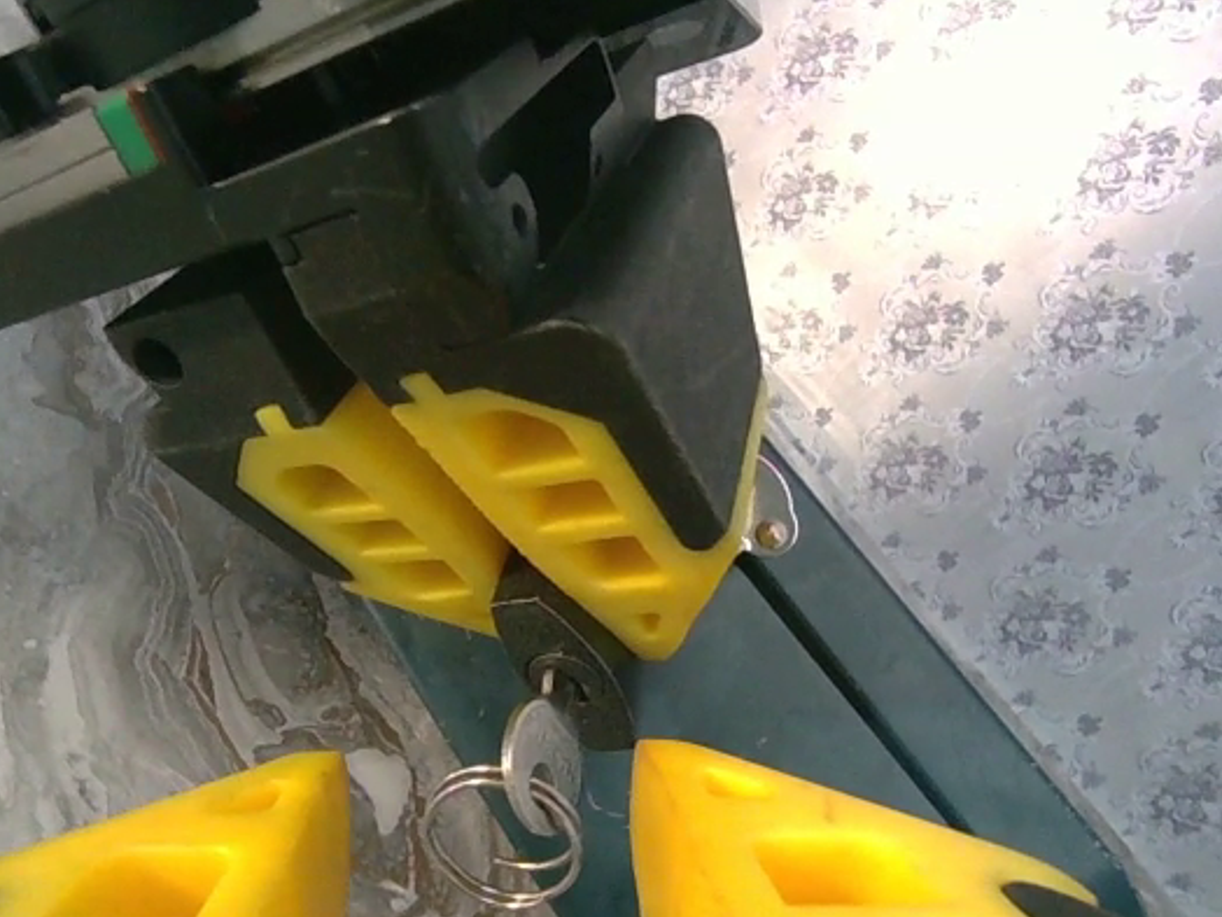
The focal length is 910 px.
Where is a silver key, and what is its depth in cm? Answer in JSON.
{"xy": [539, 747], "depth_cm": 11.6}
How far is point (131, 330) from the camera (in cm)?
9.4
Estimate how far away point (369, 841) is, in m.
0.215
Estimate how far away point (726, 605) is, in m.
0.161
